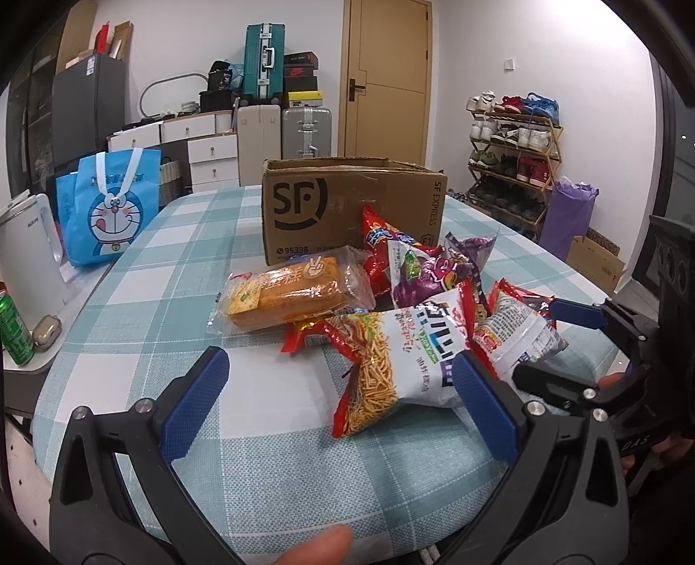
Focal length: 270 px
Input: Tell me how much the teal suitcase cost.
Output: I can't tell what the suitcase cost from a photo.
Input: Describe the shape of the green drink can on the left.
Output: The green can is cylindrical.
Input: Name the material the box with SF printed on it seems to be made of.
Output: Brown corrugated cardboard
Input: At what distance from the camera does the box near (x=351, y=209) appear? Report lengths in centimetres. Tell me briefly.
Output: About 31 cm from the camera.
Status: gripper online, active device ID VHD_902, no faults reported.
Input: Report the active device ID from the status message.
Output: The active device ID is VHD_902.
